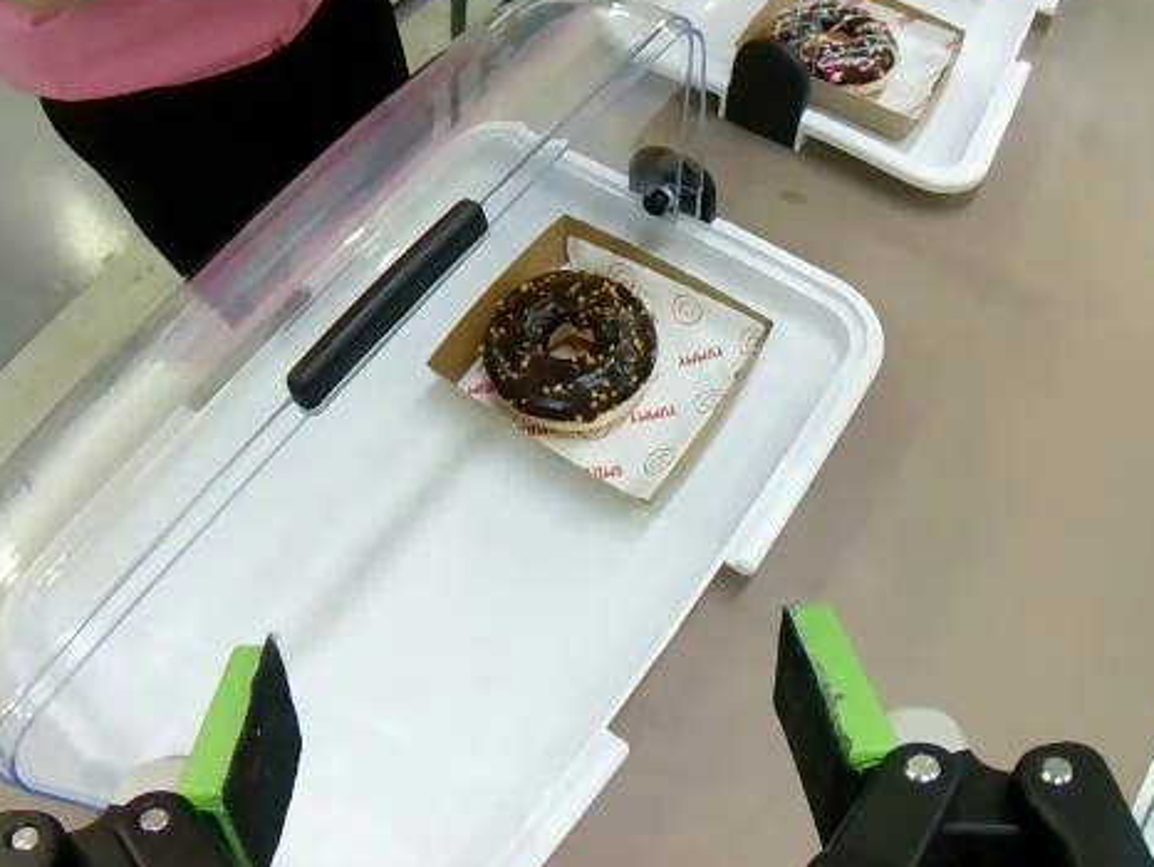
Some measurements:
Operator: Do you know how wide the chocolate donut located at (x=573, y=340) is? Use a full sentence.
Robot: The width across the chocolate donut located at (x=573, y=340) works out to 3.6 in.
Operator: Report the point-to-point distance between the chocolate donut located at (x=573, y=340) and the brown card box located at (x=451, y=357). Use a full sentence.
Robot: The chocolate donut located at (x=573, y=340) and the brown card box located at (x=451, y=357) are 2.6 in apart.
